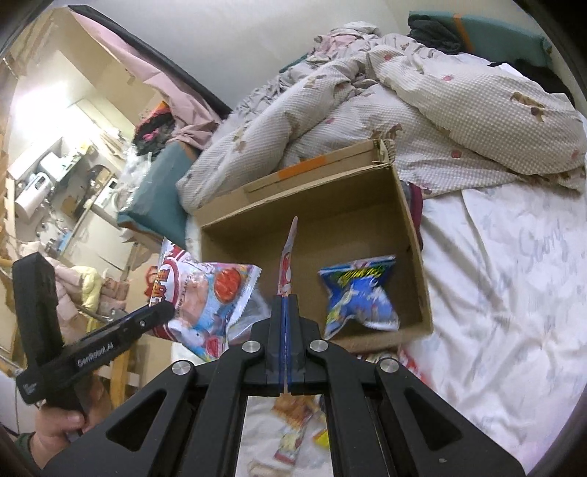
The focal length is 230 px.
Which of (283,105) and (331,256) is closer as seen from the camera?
(331,256)

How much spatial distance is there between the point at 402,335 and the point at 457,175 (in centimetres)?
28.9

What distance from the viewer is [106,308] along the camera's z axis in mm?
1616

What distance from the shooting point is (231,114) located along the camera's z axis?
1.08 meters

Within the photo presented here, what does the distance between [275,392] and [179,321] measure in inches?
5.97

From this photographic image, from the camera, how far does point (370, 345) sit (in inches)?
7.92

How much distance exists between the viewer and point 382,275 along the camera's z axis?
25.5 cm

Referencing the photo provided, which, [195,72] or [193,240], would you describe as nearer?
[193,240]

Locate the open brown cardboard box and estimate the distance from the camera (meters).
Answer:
(380, 211), 0.305 meters

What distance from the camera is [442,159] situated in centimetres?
31.5

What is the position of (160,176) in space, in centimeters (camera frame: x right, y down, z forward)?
(-41.3, -22.6, 65.2)

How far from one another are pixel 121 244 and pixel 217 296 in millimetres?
2832

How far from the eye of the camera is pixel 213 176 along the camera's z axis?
541 mm

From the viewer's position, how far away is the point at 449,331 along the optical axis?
0.690ft

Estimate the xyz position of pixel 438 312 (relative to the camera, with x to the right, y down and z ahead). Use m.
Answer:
(0.198, 0.088, 0.233)

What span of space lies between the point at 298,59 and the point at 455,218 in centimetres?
142.0

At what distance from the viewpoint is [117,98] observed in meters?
1.09

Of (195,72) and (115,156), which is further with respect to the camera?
(115,156)
